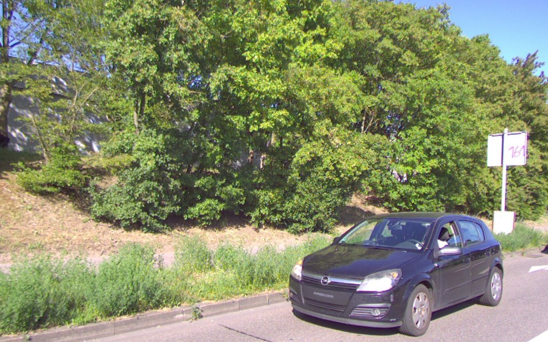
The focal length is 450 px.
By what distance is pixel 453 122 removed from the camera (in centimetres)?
2111

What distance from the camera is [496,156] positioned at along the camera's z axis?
18.2 metres

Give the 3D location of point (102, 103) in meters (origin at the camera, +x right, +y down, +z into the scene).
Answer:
(-6.15, -2.36, 15.59)

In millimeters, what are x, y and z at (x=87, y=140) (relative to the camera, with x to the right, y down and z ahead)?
(-14930, -2361, 34431)

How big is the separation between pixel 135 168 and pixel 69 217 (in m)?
2.05

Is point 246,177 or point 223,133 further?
point 246,177

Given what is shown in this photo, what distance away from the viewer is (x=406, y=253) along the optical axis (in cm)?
579

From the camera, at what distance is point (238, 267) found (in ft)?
22.1

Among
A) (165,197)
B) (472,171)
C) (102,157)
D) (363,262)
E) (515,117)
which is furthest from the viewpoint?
(515,117)

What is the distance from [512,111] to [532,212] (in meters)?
7.96

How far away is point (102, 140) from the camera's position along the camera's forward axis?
1075 cm

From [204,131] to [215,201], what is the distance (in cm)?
195

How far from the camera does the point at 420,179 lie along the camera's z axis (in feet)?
69.3

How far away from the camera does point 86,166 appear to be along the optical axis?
1199cm

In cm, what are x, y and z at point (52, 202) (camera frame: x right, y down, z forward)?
(-566, 75, 1078)

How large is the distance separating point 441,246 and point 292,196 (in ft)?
25.2

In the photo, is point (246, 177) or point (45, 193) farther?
point (246, 177)

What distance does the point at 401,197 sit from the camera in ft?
71.7

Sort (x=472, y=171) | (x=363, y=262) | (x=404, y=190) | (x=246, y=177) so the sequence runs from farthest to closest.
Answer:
(x=472, y=171), (x=404, y=190), (x=246, y=177), (x=363, y=262)

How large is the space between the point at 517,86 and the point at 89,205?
30.1 metres

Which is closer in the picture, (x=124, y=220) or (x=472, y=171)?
(x=124, y=220)

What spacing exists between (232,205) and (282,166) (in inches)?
81.4

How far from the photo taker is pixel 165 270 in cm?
694
